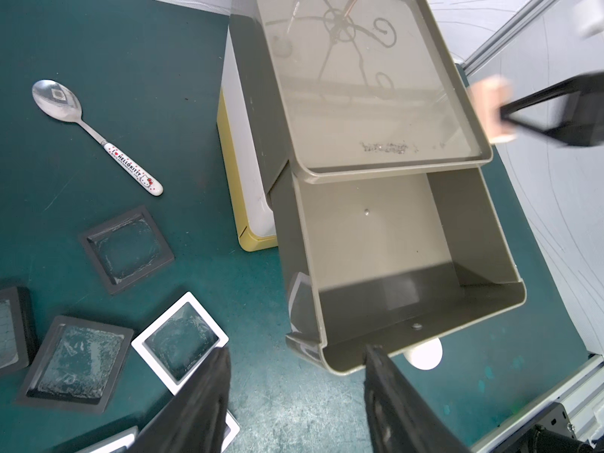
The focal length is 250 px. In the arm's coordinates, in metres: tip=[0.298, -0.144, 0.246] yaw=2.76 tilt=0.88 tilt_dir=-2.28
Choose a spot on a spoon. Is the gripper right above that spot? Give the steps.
Spoon: pixel (56, 99)
Where the gripper would land: (226, 333)
Error right in the image ~ -0.212 m
Error up in the image ~ 0.235 m
Image right, in the arm's axes = (cos(yaw), sin(yaw)) = (cos(2.76), sin(2.76)) = (-0.928, 0.372)
Image up, in the arm's axes = (-sin(yaw), cos(yaw)) = (-0.372, -0.928)
Move = error right * image right + error up * image up = -0.212 * (-0.928, 0.372) + 0.235 * (-0.372, -0.928) = (0.109, -0.297) m
New position = tip + move = (0.298, -0.144) + (0.109, -0.297) = (0.407, -0.441) m
Length of the move = sqrt(0.109**2 + (-0.297)**2) = 0.316 m
Lined up (within 0.02 m)? 0.316 >= 0.02, so no
